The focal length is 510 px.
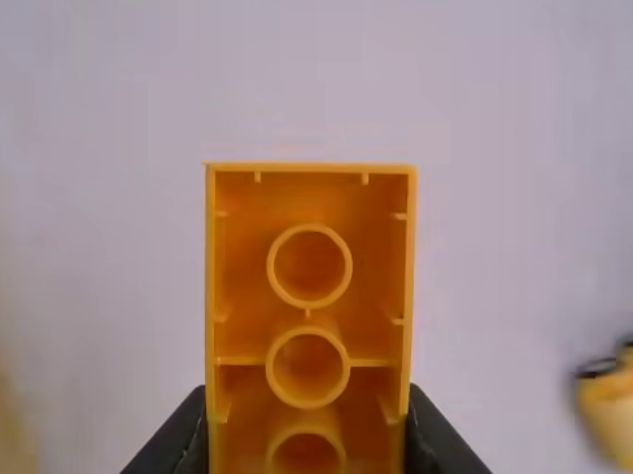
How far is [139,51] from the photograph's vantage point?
291mm

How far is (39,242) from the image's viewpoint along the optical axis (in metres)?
0.238

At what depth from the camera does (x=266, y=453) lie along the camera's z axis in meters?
0.082

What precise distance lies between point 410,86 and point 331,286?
30.3cm

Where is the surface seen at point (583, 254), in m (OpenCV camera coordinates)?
(0.188, 0.012, 0.363)

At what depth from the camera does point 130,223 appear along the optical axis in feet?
0.843

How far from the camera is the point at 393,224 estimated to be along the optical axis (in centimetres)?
8.9

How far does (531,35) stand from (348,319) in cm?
41.5

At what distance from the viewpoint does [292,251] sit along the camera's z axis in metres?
0.090

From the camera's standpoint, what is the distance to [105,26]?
11.36 inches

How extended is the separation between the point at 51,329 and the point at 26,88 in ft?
0.425

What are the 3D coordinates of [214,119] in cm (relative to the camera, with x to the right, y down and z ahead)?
(-6.0, -6.9, 29.4)

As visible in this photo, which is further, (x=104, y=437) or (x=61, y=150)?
(x=61, y=150)

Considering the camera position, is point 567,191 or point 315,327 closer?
point 315,327

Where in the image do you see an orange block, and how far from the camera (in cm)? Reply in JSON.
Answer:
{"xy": [310, 214], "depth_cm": 9.0}

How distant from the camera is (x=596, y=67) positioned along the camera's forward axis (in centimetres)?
44.0

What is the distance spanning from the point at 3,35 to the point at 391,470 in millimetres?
297
